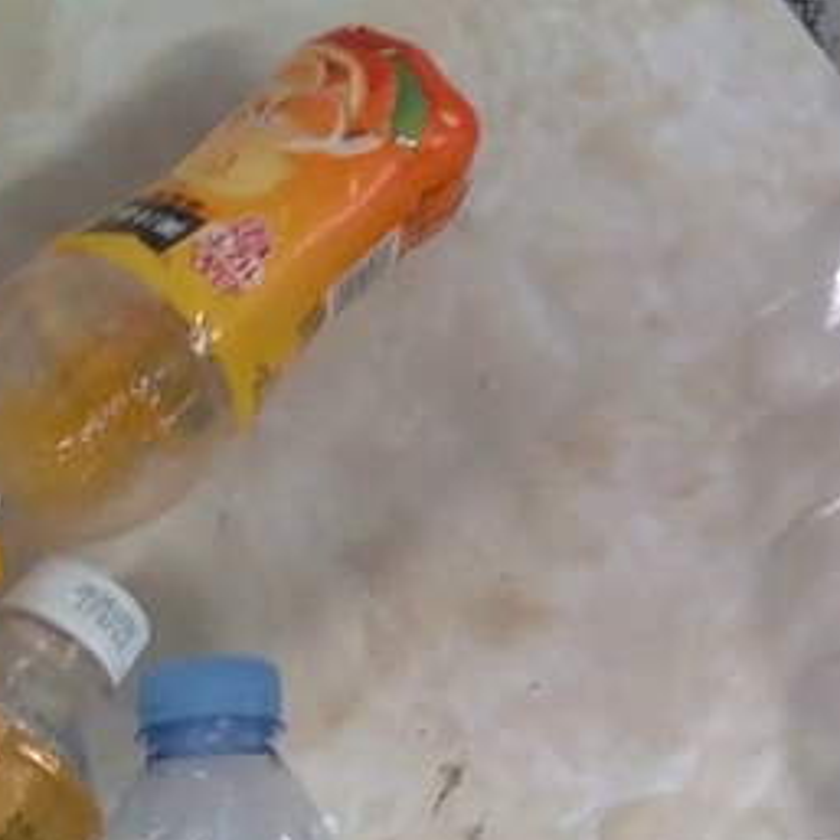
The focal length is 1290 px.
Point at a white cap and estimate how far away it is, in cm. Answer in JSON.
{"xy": [67, 593], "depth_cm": 27.2}
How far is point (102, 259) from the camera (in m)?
0.291
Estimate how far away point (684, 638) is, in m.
0.420
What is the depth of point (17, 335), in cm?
28.6
